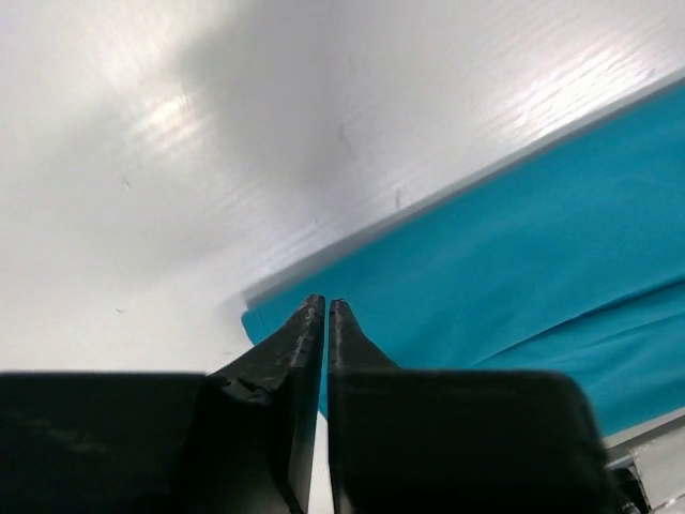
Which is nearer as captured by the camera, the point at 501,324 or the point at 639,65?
the point at 639,65

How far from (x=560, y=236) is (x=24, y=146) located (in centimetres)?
23.7

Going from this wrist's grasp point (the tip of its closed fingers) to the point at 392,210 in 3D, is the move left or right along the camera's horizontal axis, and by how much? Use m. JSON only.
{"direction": "right", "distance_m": 0.029}

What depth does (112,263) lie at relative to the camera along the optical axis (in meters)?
0.189

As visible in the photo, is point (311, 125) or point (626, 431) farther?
point (626, 431)

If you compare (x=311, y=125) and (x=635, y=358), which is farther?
(x=635, y=358)

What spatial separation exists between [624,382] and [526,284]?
0.123m

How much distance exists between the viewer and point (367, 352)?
0.306 feet

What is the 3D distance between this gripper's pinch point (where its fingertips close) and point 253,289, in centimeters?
6.7

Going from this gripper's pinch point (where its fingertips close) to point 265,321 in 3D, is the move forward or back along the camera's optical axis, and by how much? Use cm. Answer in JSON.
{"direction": "forward", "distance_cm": 6.1}

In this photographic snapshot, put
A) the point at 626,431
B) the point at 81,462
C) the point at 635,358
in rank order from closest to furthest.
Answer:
1. the point at 81,462
2. the point at 635,358
3. the point at 626,431

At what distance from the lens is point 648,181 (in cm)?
19.8

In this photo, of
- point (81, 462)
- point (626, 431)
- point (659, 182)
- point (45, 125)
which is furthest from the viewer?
point (626, 431)

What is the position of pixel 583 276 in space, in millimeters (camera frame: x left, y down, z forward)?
(-127, 8, 220)

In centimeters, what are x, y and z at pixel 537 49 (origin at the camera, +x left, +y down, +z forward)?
(-7.8, -8.5, 16.7)

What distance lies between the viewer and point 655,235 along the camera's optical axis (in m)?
0.213

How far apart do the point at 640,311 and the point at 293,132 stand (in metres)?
0.218

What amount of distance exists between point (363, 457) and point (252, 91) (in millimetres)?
157

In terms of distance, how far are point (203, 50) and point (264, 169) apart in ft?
0.161

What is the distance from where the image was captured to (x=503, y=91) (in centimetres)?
17.3

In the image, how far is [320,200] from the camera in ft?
0.613

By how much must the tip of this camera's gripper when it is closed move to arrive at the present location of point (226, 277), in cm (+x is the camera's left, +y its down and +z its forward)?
(4.9, -0.9, 5.0)

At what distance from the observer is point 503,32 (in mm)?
162

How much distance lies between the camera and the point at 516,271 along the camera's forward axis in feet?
0.699

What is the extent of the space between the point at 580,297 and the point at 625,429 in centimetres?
15.2

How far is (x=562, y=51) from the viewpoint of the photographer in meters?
0.168

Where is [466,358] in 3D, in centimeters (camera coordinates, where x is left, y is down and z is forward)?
(-6.9, 5.5, 23.6)
